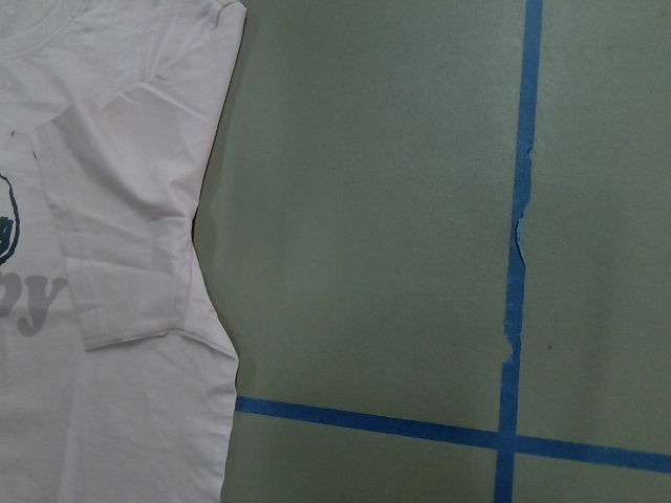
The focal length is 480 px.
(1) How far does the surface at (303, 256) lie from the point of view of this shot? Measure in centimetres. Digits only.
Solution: 31.8
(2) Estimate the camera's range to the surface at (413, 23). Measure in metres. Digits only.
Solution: 0.326
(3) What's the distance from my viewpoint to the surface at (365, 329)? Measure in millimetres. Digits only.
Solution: 304
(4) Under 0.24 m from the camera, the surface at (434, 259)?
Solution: nope
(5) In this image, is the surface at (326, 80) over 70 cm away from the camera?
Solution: nope
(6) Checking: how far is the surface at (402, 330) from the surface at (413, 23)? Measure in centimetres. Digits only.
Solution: 20.4
